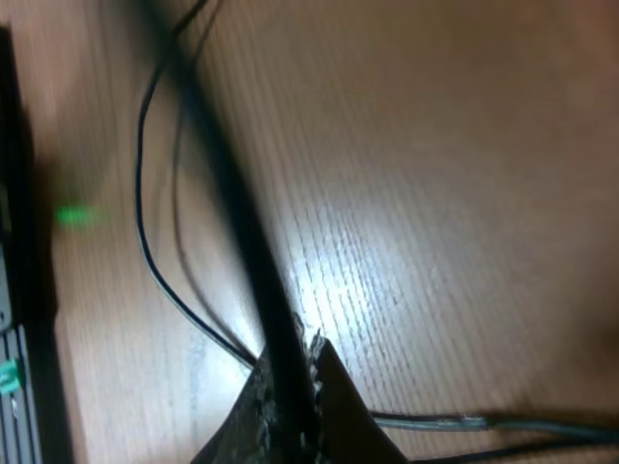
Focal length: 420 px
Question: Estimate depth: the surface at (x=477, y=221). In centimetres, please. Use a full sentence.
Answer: From where the picture was taken, the surface at (x=477, y=221) is about 17.6 centimetres away.

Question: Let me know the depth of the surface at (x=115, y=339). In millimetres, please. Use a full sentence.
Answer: Looking through the camera, the surface at (x=115, y=339) is about 287 millimetres away.

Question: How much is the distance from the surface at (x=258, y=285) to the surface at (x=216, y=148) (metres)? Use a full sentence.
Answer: Measured point to point, the surface at (x=258, y=285) and the surface at (x=216, y=148) are 0.087 metres apart.

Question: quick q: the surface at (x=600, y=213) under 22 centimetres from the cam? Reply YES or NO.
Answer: YES

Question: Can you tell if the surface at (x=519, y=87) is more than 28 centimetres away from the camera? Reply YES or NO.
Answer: NO

